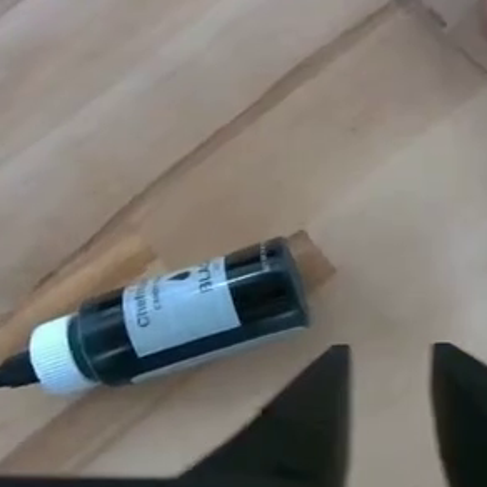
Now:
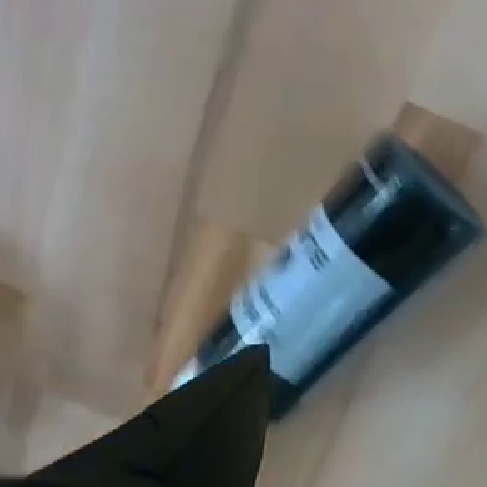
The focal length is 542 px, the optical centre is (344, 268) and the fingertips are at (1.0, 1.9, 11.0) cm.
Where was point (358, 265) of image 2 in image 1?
[228, 301]
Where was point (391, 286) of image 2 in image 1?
[241, 325]
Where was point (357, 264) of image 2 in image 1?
[228, 301]
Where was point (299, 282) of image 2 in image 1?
[184, 295]
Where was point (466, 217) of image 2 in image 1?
[304, 310]
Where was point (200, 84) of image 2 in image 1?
[184, 148]
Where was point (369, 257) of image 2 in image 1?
[237, 301]
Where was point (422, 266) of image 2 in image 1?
[265, 324]
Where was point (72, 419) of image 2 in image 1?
out of view
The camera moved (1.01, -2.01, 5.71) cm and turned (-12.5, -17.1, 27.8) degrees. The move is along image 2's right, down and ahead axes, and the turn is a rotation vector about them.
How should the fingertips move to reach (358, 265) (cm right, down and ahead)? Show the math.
Match in image 1: (228, 301)
Lens distortion: small
With the camera's turn undone = (228, 301) rotated by (12.5, 17.1, -27.8) degrees = (386, 197)
Parallax in y = 197 - 265 = -68 px
Pixels from centre = 197 - 268 = -71 px
Depth = (focal length * move down - pixels from centre * move ahead) / parallax = (542 * (-2.01) - (-71) * 5.71) / (-68) = (-1089.42 - (-405.41)) / (-68) = -684.01 / (-68) = 10.1 cm
Right of the camera = (x - centre x) * depth / focal length = (358 - 344) * 10.1 / 542 = 0.3 cm
Down from the camera = (y - centre y) * depth / focal length = (265 - 268) * 10.1 / 542 = -0.1 cm
Offset = (right, down, depth) - fingertips = (0.3, -0.1, 10.1) - (1.0, 1.9, 11.0) = (-0.7, -2.0, -0.9) cm
Would closing now pinch that exact spot? no
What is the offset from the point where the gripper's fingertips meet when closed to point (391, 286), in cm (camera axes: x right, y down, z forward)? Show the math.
Match in image 1: (241, 325)
Lens distortion: small
With the camera's turn undone = (241, 325) rotated by (12.5, 17.1, -27.8) degrees = (408, 212)
Parallax in y = 212 - 286 = -74 px
Pixels from centre = 212 - 268 = -56 px
Depth = (focal length * move down - pixels from centre * move ahead) / parallax = (542 * (-2.01) - (-56) * 5.71) / (-74) = (-1089.42 - (-319.76)) / (-74) = -769.66 / (-74) = 10.4 cm
Right of the camera = (x - centre x) * depth / focal length = (391 - 344) * 10.4 / 542 = 0.9 cm
Down from the camera = (y - centre y) * depth / focal length = (286 - 268) * 10.4 / 542 = 0.3 cm
Offset = (right, down, depth) - fingertips = (0.9, 0.3, 10.4) - (1.0, 1.9, 11.0) = (-0.1, -1.6, -0.6) cm
Would closing now pinch that exact spot? maybe
